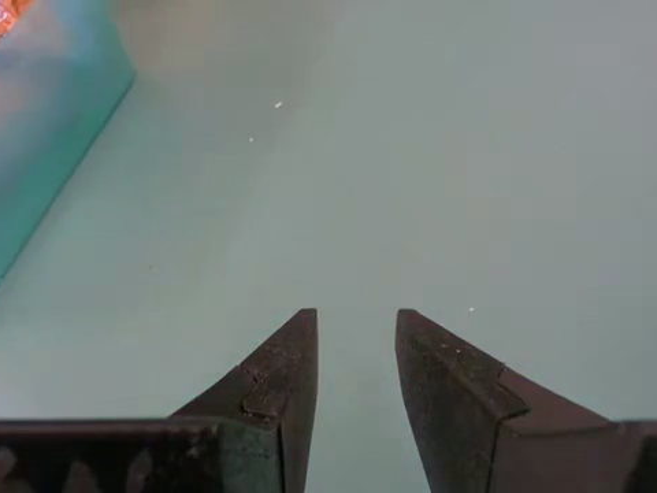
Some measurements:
Q1. Does the camera see the surface at 437,332 at a greater distance than the surface at 60,58? Yes or no?
A1. No.

Q2. i need the depth for the surface at 122,255
(in millimeters)
A2. 200mm.

Q3. How far is the surface at 15,84 from where the picture was taken (millimeters)?
A3. 178mm.

